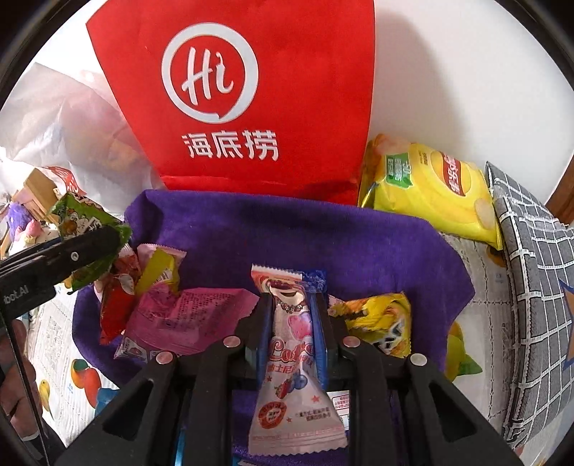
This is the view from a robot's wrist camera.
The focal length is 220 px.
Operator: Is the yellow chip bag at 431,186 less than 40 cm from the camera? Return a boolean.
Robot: true
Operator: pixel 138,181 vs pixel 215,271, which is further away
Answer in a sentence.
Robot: I'd go with pixel 138,181.
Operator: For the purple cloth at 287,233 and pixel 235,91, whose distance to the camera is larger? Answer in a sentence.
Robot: That's the purple cloth at 287,233.
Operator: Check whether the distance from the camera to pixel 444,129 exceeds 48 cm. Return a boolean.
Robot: false
